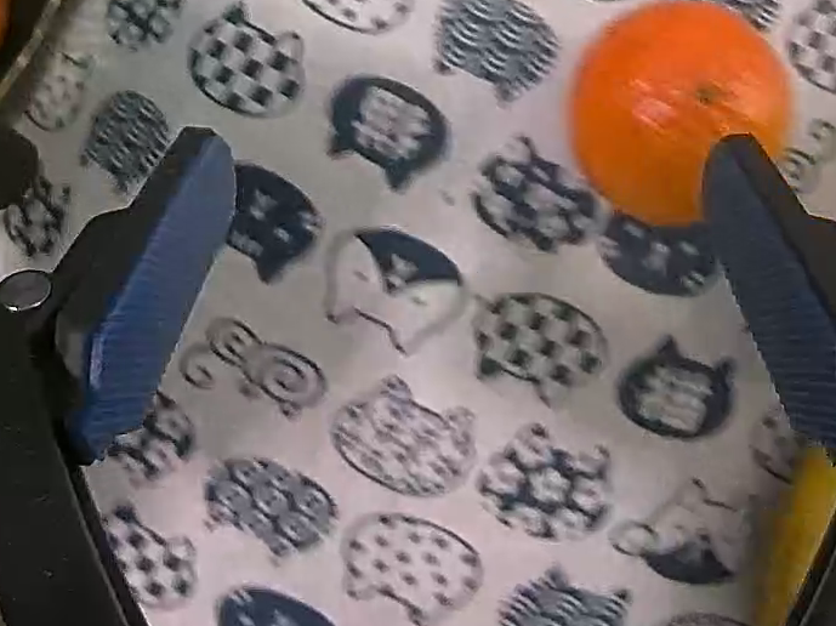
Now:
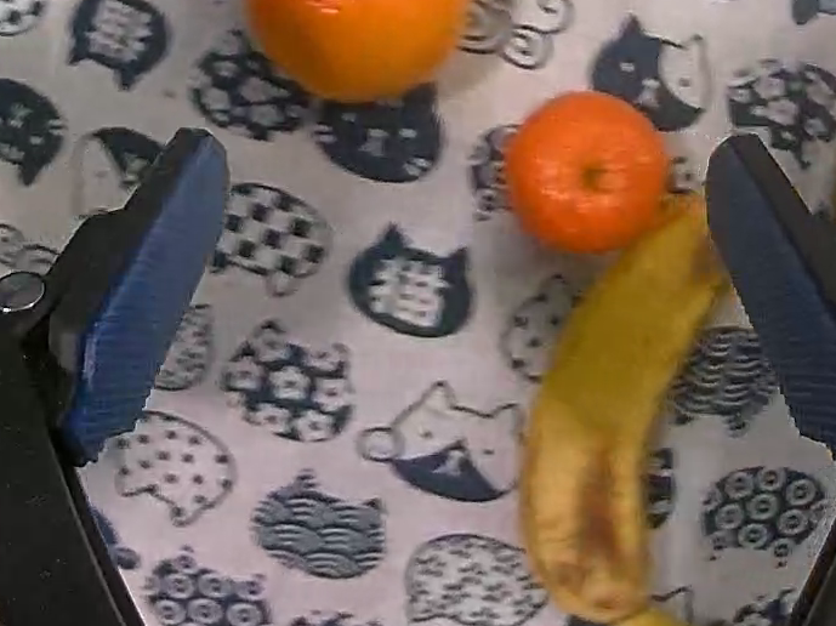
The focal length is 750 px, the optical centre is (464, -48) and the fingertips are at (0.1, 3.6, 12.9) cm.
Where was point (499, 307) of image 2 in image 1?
[753, 410]
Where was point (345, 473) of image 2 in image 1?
[594, 566]
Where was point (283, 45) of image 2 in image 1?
[610, 164]
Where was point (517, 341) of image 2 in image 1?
[765, 440]
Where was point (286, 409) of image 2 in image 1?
[543, 509]
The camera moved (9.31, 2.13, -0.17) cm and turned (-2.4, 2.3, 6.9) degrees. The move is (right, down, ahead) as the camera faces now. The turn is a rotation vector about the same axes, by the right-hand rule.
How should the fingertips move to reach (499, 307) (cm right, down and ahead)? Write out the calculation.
In image 1: (753, 410)
Lens distortion: too large to triangulate
Estimated depth ≈ 21.1 cm
Right of the camera ≈ 1.1 cm
Down from the camera ≈ 10.9 cm
From the fingertips = (right, down, depth) - fingertips = (1.1, 10.9, 21.1) - (0.1, 3.6, 12.9) = (1.0, 7.3, 8.2) cm
Between the fingers? no
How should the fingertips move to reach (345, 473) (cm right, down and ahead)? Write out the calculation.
In image 1: (594, 566)
Lens distortion: too large to triangulate
Estimated depth ≈ 18.6 cm
Right of the camera ≈ -3.6 cm
Down from the camera ≈ 15.9 cm
From the fingertips = (right, down, depth) - fingertips = (-3.6, 15.9, 18.6) - (0.1, 3.6, 12.9) = (-3.7, 12.3, 5.7) cm
Between the fingers? no
